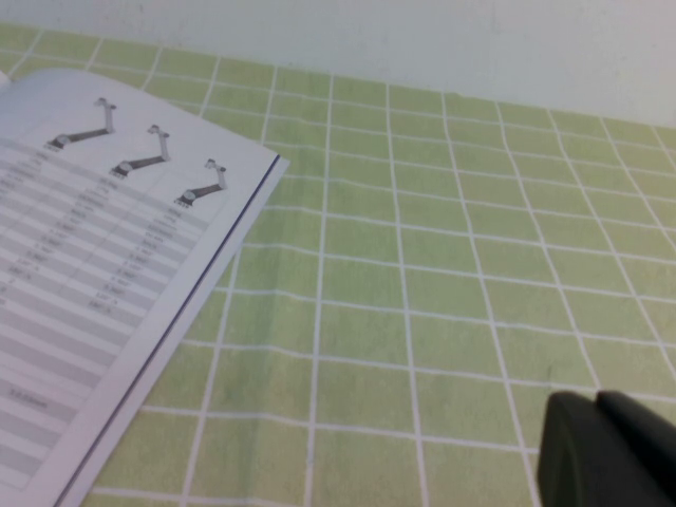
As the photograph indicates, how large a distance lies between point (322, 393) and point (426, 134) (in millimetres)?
279

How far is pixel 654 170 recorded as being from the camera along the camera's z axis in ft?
1.697

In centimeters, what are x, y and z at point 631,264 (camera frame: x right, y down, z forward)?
(19.3, -0.4, 41.4)

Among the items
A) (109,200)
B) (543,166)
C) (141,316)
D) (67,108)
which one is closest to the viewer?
(141,316)

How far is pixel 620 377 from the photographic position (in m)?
0.334

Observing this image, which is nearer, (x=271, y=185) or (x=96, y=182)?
(x=96, y=182)

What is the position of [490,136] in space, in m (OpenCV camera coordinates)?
(0.129, -0.109, 0.519)

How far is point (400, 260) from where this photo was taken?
0.379m

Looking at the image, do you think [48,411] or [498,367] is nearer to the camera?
[48,411]

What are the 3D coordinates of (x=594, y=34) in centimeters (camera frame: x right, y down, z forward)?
(21.4, -19.4, 52.3)

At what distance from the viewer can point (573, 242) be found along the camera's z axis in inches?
16.63

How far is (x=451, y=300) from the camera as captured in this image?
14.12 inches

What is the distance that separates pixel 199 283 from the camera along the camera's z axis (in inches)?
13.18

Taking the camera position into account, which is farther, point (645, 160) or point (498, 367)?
point (645, 160)

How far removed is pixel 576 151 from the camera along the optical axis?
522mm

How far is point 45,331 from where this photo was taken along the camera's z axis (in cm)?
28.8

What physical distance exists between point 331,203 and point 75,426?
0.214 metres

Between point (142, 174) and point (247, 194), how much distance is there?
0.064m

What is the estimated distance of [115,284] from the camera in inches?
12.52

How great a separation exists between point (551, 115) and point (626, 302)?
242 millimetres

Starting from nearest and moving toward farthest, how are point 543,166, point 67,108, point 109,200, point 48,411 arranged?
point 48,411, point 109,200, point 67,108, point 543,166

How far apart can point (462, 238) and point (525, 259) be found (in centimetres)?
4.1

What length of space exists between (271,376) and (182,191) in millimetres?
147
